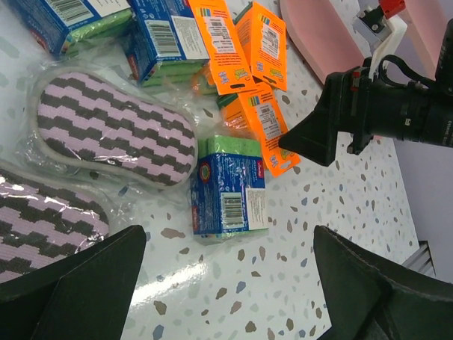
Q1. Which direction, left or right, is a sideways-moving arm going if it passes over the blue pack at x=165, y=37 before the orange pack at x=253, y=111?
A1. right

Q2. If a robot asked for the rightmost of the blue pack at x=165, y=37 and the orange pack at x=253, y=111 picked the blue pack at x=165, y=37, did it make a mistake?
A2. yes

